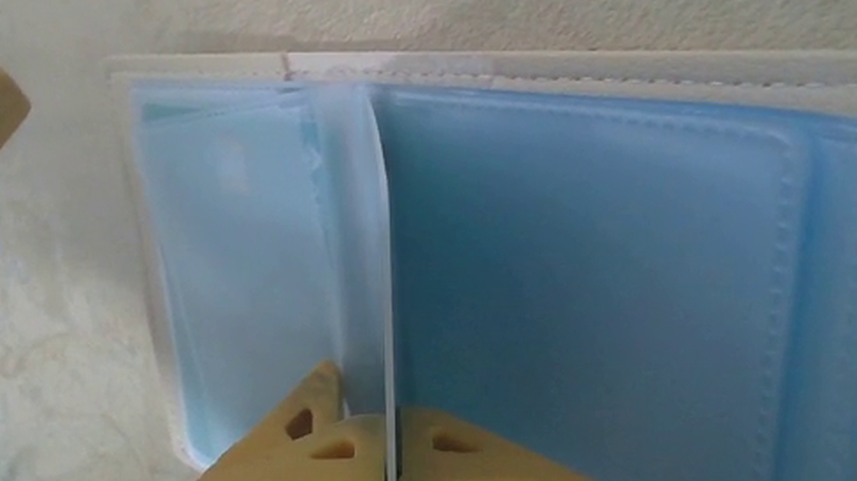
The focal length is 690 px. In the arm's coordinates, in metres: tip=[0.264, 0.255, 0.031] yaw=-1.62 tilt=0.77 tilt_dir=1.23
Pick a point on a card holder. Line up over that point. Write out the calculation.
Card holder: at (626, 306)
Spot straight below the gripper: (477, 393)
Error right in the picture ≈ 0.022 m
Error up in the picture ≈ 0.022 m
Picture right, in the arm's axes = (cos(yaw), sin(yaw)) = (cos(-1.62), sin(-1.62)) = (-0.049, -0.999)
Picture up, in the arm's axes = (-sin(yaw), cos(yaw)) = (0.999, -0.049)
Move = error right * picture right + error up * picture up = 0.022 * (-0.049, -0.999) + 0.022 * (0.999, -0.049) = (0.021, -0.023) m
New position = tip + move = (0.264, 0.255) + (0.021, -0.023) = (0.285, 0.232) m
Length of the move = sqrt(0.021^2 + (-0.023)^2) = 0.031 m
Lined up before moving (within 0.02 m)? 0.031 >= 0.02, so no
